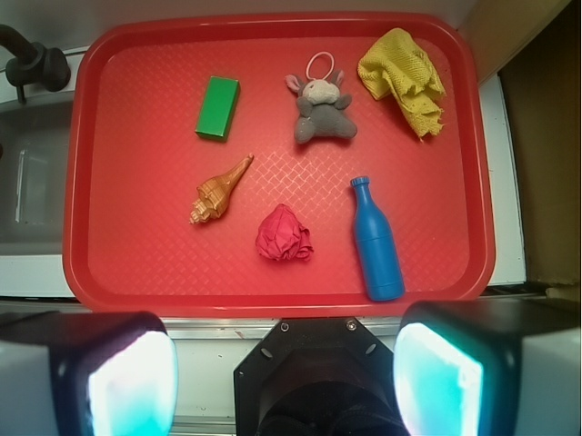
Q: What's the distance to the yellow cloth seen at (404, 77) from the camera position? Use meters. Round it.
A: Its depth is about 0.27 m.
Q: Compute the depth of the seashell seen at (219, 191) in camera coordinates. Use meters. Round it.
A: Maybe 0.29 m.
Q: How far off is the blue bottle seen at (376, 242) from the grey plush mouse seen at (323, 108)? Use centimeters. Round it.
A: My estimate is 13 cm.
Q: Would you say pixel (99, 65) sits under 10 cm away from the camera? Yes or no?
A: no
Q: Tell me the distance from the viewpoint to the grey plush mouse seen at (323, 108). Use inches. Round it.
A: The depth is 11 in.
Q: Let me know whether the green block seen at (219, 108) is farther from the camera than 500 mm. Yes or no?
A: no
